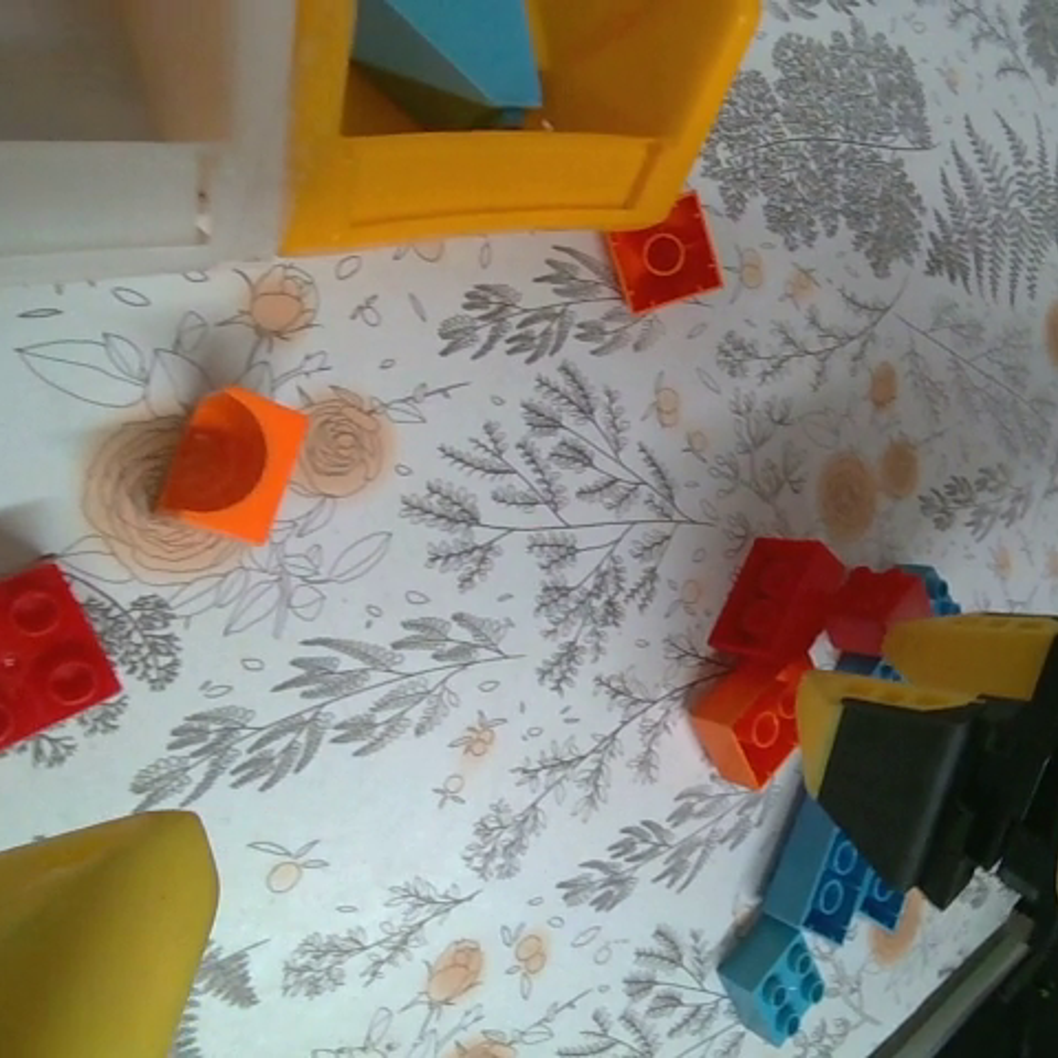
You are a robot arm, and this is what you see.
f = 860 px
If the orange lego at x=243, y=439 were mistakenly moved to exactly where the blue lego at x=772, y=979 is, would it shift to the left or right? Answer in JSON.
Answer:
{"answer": "right"}
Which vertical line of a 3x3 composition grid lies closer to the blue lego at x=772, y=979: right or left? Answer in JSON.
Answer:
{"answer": "right"}
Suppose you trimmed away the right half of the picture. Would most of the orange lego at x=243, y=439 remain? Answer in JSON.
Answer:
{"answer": "yes"}
